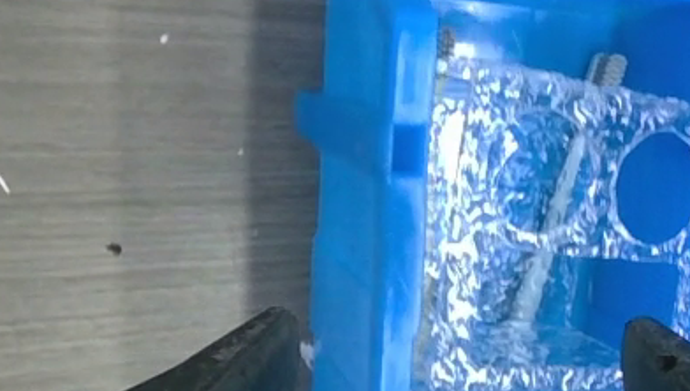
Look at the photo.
The actual distance between the point at (x=326, y=57) and the point at (x=199, y=34) is close to 43 millimetres.
The point at (x=491, y=199) sits 219 millimetres from the camera.
The point at (x=539, y=358) is at a depth of 236 millimetres.
Seen from the camera, the point at (x=243, y=23) lies at a depth of 278 millimetres.
Going straight from the point at (x=491, y=199) to the point at (x=384, y=250) covers 46 millimetres.
The distance between the camera and the point at (x=199, y=34) comes out to 274 millimetres.
